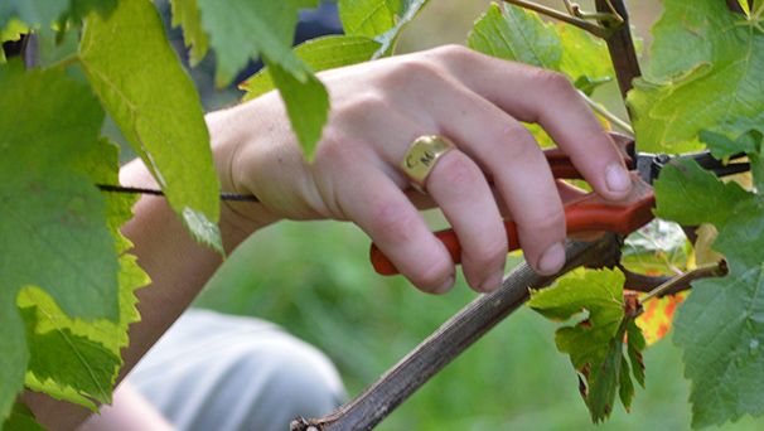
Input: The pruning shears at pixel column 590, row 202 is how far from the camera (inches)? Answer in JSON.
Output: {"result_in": 18.7}
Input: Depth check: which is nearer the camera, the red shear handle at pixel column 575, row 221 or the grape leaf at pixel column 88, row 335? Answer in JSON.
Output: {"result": "grape leaf"}
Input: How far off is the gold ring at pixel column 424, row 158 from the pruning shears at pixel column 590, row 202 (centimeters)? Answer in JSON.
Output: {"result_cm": 8.0}
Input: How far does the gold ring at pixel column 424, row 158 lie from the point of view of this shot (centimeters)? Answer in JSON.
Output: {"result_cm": 44.3}
